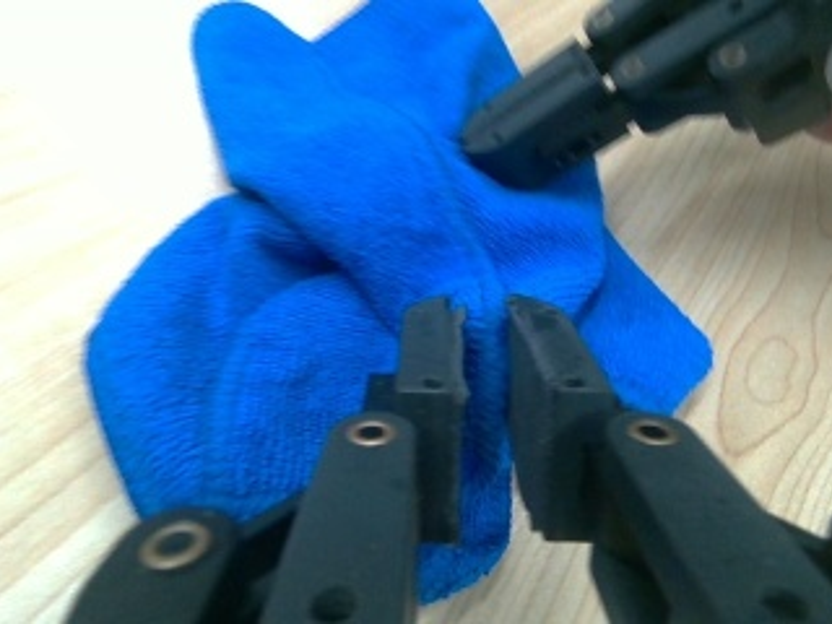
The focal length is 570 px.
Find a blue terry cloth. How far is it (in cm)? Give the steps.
Location: (362, 227)
Opposite edges: (111, 452), (501, 188)
Span in pixels = sqrt((501 - 111)**2 + (452 - 188)**2) = 471 px
Actual span ~ 11.1 cm
Depth = focal length * actual span / span in pixels = 570 * 11.1 / 471 = 13.4 cm
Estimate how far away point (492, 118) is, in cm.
15.5
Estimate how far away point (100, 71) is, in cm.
22.1
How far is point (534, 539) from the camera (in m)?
0.128
